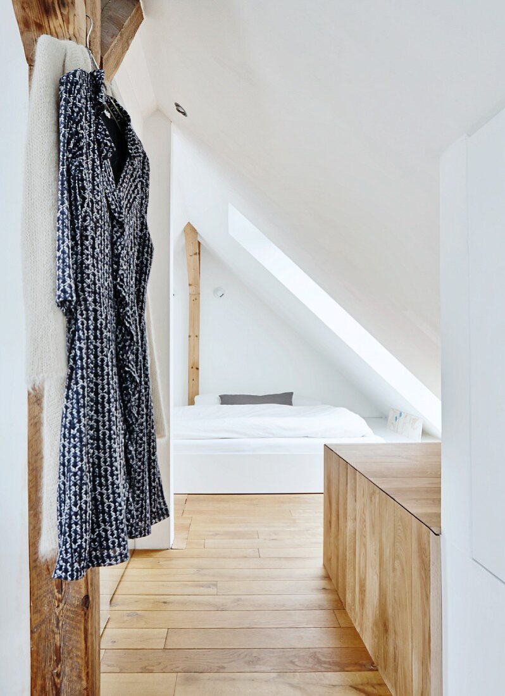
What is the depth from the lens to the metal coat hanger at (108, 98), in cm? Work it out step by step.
Edge pixels: (89, 15), (115, 129)
Actual size across the line of sight ≈ 27.0 cm
Size in pixels = √((115 - 89)² + (129 - 15)²) = 117 px
Focal length ≈ 510 px
Depth = focal length · actual size / size in pixels = 510 · 27.0 / 117 = 117.7 cm
